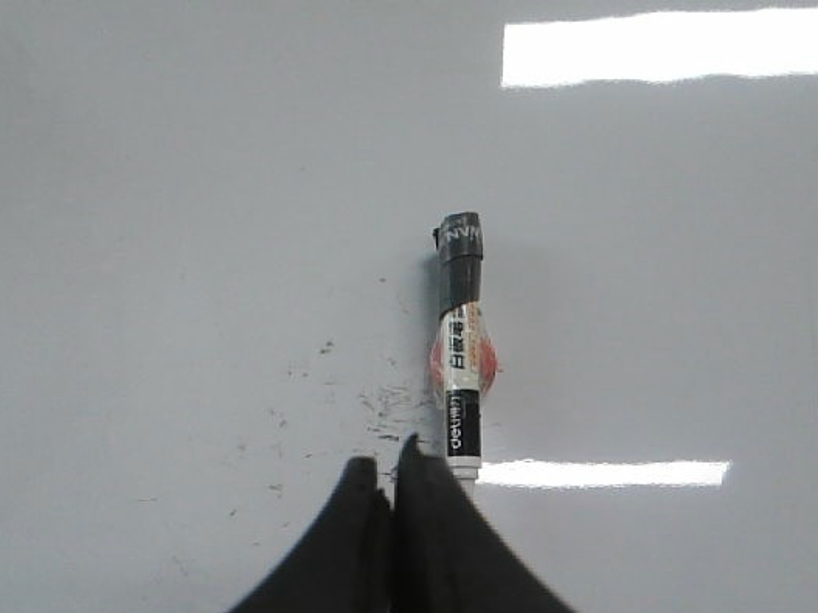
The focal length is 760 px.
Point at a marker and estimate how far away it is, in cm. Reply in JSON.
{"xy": [463, 357], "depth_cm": 32.4}
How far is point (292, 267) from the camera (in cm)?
36.4
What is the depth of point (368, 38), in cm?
39.0
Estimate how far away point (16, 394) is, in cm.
35.4
